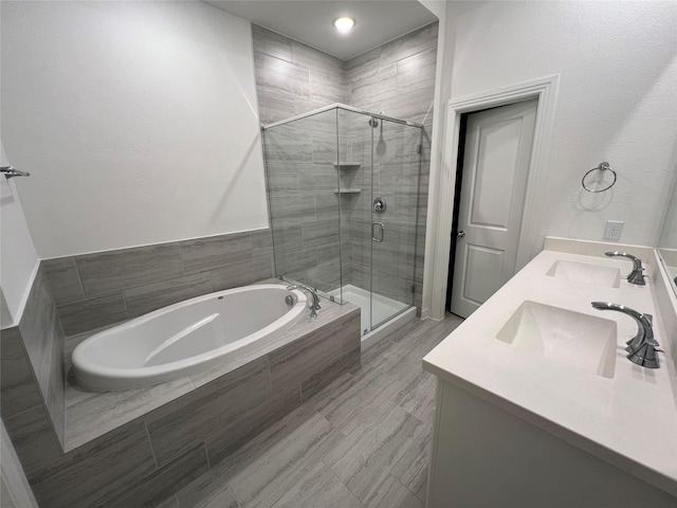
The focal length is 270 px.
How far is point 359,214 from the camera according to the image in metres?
2.78

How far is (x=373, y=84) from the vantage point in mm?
2613

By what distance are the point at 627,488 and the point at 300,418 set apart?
1463mm

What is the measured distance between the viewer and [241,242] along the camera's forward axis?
2.30m

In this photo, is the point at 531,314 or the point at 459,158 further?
the point at 459,158

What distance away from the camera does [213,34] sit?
1.92m

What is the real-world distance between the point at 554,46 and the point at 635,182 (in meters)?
0.97

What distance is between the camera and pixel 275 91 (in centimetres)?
231

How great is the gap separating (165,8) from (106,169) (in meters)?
1.08

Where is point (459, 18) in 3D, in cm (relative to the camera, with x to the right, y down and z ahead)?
(92, -178, 206)

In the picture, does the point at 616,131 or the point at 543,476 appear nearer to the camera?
the point at 543,476

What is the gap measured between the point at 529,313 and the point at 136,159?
7.57ft

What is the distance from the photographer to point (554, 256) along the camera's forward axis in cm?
177

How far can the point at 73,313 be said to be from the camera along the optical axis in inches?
64.4

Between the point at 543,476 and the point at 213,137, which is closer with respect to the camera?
the point at 543,476

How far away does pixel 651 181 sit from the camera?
1524 millimetres

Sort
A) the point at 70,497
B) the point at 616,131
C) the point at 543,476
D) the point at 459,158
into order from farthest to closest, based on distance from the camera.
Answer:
the point at 459,158 > the point at 616,131 > the point at 70,497 > the point at 543,476

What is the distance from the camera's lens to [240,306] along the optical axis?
7.24ft

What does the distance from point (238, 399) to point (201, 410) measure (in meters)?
0.18

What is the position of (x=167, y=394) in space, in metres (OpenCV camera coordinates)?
(-0.78, 0.64, 1.25)

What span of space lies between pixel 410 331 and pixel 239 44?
2746mm

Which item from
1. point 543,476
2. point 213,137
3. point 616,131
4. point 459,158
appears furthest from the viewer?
point 459,158

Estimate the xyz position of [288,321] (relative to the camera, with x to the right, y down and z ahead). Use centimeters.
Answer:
(-32, 43, 173)
